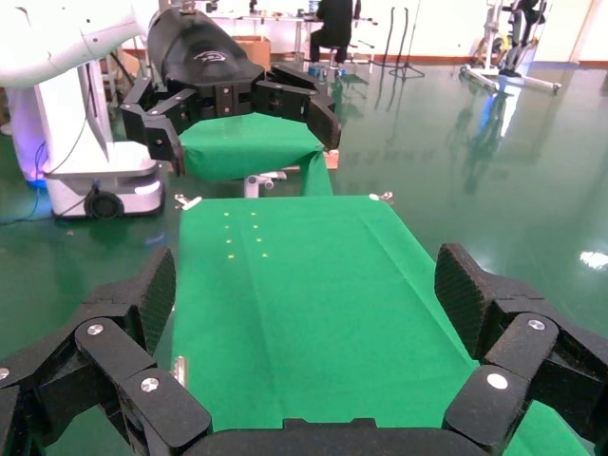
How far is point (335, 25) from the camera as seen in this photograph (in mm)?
4020

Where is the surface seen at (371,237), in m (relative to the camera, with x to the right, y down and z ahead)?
(0.157, 0.021, 0.979)

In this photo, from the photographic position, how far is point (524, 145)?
272.9cm

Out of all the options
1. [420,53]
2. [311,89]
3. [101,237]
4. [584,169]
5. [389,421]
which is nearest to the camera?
[311,89]

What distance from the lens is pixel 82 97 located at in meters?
1.574

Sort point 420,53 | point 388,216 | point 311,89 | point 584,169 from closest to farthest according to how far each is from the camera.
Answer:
point 311,89 → point 388,216 → point 584,169 → point 420,53

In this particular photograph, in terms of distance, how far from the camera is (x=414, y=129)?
2.935 metres

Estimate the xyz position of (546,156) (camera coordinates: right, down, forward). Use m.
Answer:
(1.472, -0.436, 2.599)

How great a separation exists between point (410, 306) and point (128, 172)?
1.326 m

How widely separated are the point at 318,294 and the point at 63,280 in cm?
104.3

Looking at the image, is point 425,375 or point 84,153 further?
point 84,153

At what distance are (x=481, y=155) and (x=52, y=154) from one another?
7.608 feet

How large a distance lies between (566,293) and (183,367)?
1466 millimetres

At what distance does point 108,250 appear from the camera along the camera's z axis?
153.9 cm

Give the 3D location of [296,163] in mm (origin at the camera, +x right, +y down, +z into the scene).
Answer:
(-28, -227, 1476)

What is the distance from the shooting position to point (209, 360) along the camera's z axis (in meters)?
0.647

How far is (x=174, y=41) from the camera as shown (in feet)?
1.035

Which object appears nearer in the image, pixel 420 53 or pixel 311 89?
pixel 311 89

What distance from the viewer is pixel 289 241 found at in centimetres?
94.5

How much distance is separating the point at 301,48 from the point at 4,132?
2.876 m

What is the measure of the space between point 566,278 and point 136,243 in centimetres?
165.9

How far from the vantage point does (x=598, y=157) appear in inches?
102.89
